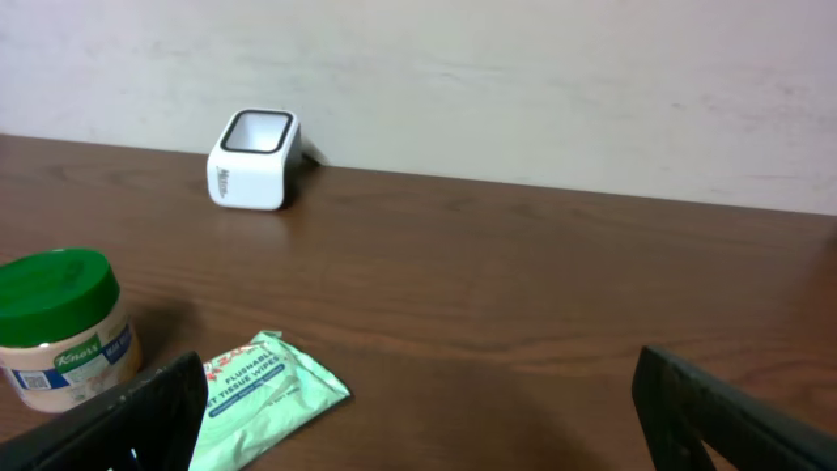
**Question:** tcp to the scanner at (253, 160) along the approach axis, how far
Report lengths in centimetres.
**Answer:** about 38.0 cm

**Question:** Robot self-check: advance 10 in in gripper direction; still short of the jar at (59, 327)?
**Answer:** no

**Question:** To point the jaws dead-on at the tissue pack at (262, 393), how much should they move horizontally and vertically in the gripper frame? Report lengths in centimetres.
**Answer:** left 9.1 cm / down 11.8 cm

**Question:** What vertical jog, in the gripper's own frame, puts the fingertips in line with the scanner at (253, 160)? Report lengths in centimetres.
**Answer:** down 4.7 cm

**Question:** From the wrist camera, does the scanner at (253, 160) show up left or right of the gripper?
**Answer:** left

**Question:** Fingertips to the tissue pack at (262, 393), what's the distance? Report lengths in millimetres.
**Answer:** about 188 mm

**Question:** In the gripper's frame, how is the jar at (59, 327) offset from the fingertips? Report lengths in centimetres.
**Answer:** left 19.2 cm / down 6.9 cm / forward 11.1 cm

